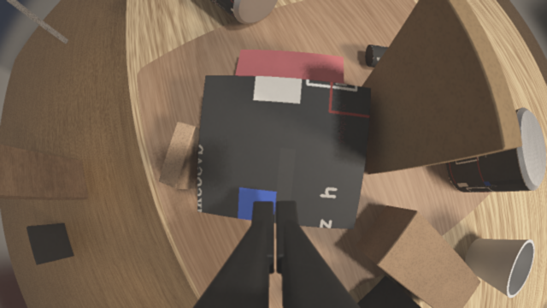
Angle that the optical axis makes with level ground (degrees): 81 degrees
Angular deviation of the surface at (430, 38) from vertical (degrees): 0 degrees
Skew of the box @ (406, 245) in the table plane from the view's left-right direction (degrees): 41 degrees
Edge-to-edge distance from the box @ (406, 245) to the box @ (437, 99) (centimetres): 3 cm
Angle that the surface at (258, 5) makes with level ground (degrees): 90 degrees
